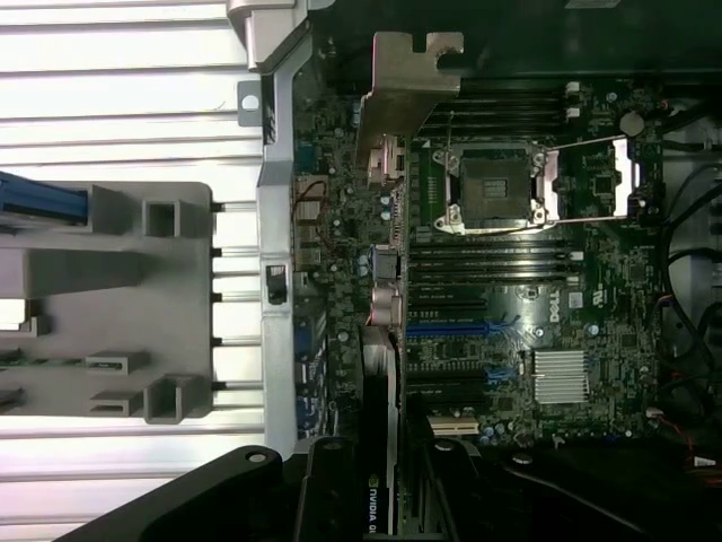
Prompt: Tell me how far into the scene point (533, 77) sits, measured from the camera. I need it in centimeters. A rough figure will do. Just the number.
Response: 36

Prompt: how far between point (170, 283) and point (533, 77)
I need it in centimeters. A rough figure will do. Just the number.
Response: 35

Prompt: What distance is point (581, 402) from the camera at (centimeters)? A rough figure will do. Just the number.
Response: 38

Prompt: What depth would a depth sensor at the camera report for point (344, 85) (centimeters)? A rough figure will do. Just the number.
Response: 37

Prompt: Give the depth of point (115, 274) relative to the camera. I need it in centimeters. A rough figure will do. Just the number.
Response: 36

Prompt: Depth estimate for point (503, 387), please. I need it in centimeters. A rough figure will do. Just the number.
Response: 38

